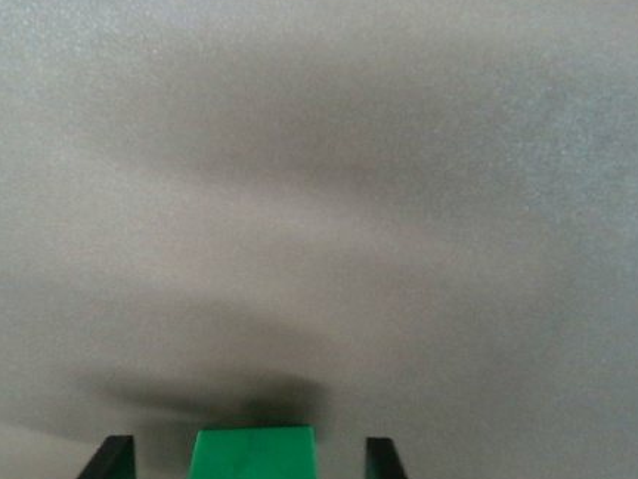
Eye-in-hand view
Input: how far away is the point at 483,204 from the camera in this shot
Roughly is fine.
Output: 16 cm
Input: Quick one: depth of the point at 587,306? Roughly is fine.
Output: 16 cm
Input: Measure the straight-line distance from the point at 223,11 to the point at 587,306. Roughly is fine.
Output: 13 cm
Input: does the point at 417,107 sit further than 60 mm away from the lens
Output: yes
